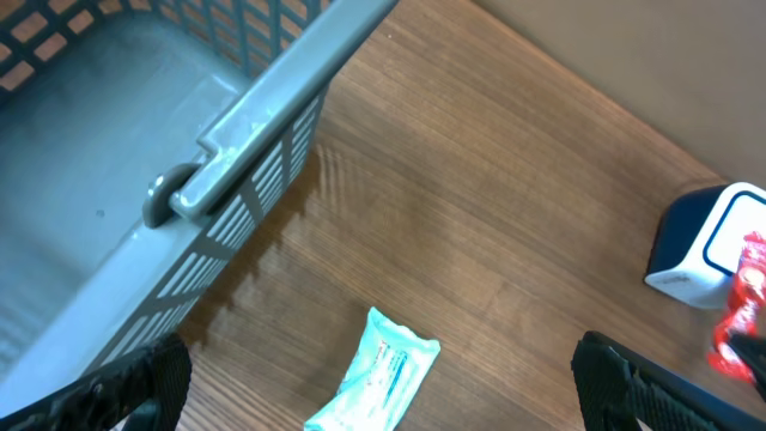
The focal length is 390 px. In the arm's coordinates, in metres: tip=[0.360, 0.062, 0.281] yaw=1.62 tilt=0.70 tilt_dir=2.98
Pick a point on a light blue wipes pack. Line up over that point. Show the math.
Light blue wipes pack: pixel (391, 363)
Where the gripper would land: (327, 318)
Error right in the picture ≈ 0.060 m
Error up in the picture ≈ -0.039 m
Picture right, in the arm's axes = (cos(yaw), sin(yaw)) = (cos(1.62), sin(1.62)) = (-0.049, 0.999)
Picture up, in the arm's axes = (-sin(yaw), cos(yaw)) = (-0.999, -0.049)
Move = error right · picture right + error up · picture up = 0.060 · (-0.049, 0.999) + (-0.039) · (-0.999, -0.049) = (0.036, 0.062) m
New position = tip + move = (0.360, 0.062) + (0.036, 0.062) = (0.396, 0.124) m
Distance to move = √(0.036² + 0.062²) = 0.072 m
Lined up to begin with (within 0.02 m)? 0.072 ≥ 0.02, so no
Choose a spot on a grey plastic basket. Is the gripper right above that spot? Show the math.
Grey plastic basket: pixel (134, 101)
Where the gripper would land: (327, 318)
Error right in the picture ≈ -0.189 m
Error up in the picture ≈ 0.195 m
Picture right, in the arm's axes = (cos(yaw), sin(yaw)) = (cos(1.62), sin(1.62)) = (-0.049, 0.999)
Picture up, in the arm's axes = (-sin(yaw), cos(yaw)) = (-0.999, -0.049)
Move = error right · picture right + error up · picture up = -0.189 · (-0.049, 0.999) + 0.195 · (-0.999, -0.049) = (-0.186, -0.198) m
New position = tip + move = (0.360, 0.062) + (-0.186, -0.198) = (0.174, -0.136) m
Distance to move = √((-0.186)² + (-0.198)²) = 0.272 m
Lined up (within 0.02 m)? 0.272 ≥ 0.02, so no
